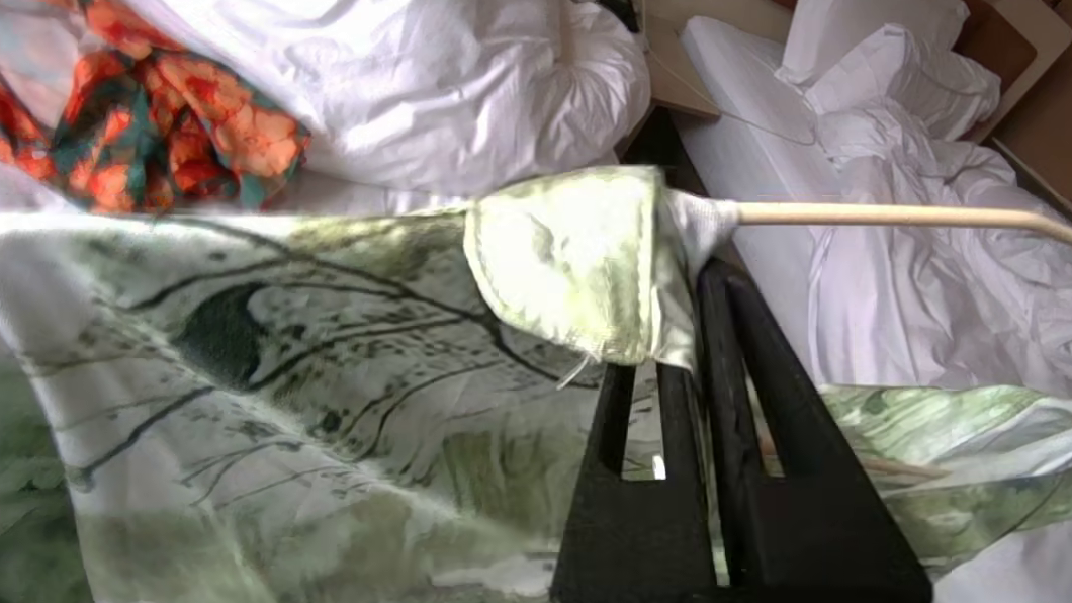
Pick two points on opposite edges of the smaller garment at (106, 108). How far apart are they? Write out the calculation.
Actual size ≈ 22.4 cm
Endpoints: (56, 189), (156, 29)
Size in the image = √((156 − 56)² + (189 − 29)²) = 189 px
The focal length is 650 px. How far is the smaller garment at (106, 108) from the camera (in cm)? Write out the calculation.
Depth = focal length × actual size / size in the image = 650 × 22.4 / 189 = 77.0 cm
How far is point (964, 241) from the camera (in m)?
1.649
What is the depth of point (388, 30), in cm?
83.7
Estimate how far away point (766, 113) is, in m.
1.828
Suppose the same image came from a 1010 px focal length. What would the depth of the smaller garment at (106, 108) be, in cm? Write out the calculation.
Depth = focal length × actual size / size in the image = 1010 × 22.4 / 189 = 119.7 cm
